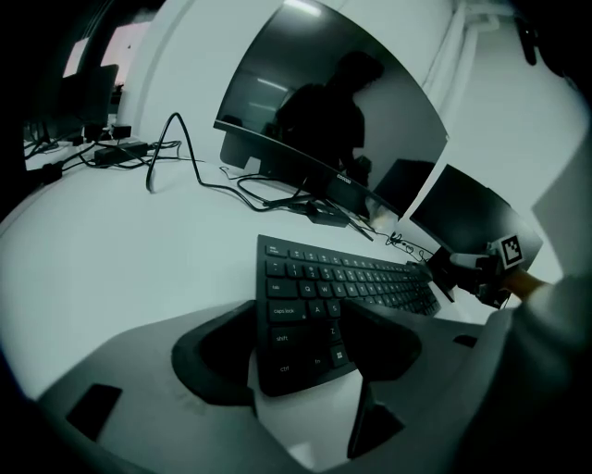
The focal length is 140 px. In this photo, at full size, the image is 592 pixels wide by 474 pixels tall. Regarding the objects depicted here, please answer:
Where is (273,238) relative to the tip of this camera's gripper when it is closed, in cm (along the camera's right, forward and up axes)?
(-3.6, 3.8, 5.1)

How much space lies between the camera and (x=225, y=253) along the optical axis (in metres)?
0.135

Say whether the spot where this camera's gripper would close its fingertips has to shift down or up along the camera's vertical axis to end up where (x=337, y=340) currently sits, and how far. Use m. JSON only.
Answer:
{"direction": "down", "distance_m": 0.028}

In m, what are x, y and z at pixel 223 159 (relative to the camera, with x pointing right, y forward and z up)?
(-0.206, 0.323, 0.206)

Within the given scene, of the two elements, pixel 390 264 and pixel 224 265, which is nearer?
pixel 224 265

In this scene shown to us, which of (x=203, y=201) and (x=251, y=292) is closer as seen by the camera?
(x=251, y=292)

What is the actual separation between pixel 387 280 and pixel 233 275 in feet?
0.573

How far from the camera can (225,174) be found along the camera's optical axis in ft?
1.013

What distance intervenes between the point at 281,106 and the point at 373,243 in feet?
1.348

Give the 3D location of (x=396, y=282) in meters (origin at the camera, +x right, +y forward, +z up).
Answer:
(0.128, 0.159, -0.063)

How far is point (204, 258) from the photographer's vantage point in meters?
0.118

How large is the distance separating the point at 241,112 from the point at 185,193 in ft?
0.593

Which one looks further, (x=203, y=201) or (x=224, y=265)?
(x=203, y=201)

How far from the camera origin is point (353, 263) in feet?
0.485

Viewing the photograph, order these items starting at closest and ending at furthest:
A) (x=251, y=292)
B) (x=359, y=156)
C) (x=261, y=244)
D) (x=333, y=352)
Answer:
1. (x=333, y=352)
2. (x=251, y=292)
3. (x=261, y=244)
4. (x=359, y=156)

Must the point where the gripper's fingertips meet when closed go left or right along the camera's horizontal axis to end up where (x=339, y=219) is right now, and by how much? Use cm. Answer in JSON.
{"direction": "right", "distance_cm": 9.1}

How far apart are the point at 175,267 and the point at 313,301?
4.76 inches

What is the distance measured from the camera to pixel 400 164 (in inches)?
12.84

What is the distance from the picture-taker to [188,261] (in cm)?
10.6

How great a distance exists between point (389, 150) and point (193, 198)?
1.482 feet

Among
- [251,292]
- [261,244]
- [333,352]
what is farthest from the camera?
[261,244]

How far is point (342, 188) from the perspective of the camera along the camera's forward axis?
45.6 centimetres

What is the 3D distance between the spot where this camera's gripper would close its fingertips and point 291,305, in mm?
18

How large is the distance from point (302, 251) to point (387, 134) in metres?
0.373

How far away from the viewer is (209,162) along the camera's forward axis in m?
0.333

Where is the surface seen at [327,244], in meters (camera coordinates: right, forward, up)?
(0.052, 0.254, -0.017)

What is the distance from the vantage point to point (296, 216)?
29.2cm
